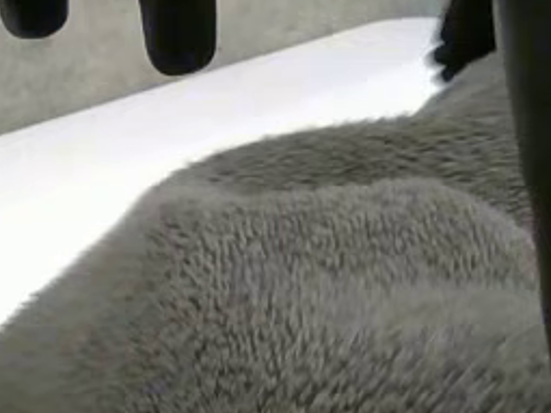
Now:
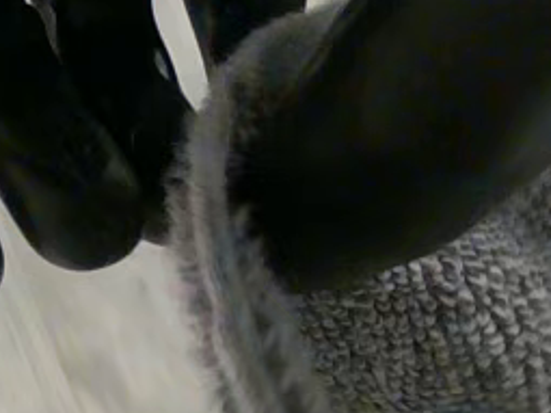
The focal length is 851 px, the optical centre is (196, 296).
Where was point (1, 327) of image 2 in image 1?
out of view
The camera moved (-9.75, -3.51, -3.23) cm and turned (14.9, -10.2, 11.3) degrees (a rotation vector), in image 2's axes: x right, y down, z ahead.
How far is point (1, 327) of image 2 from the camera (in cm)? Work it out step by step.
Match in image 1: out of view, so can't triangulate
Depth by eye: about 63.5 cm
